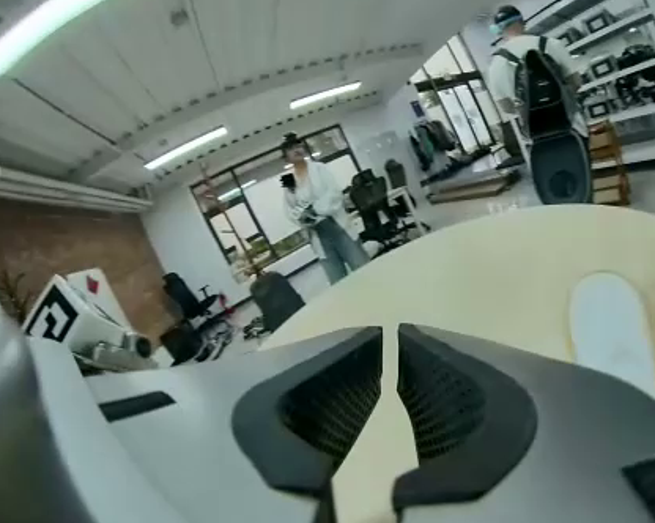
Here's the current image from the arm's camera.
the spot at column 333, row 8 further than 4 m from cam
Reply YES or NO.
NO
the spot at column 540, row 298 further than 0.5 m from cam
Reply YES or NO.
NO
the spot at column 260, row 292 further than 1 m from cam
Reply YES or NO.
YES
the spot at column 211, row 331 further than 8 m from cam
Reply YES or NO.
NO
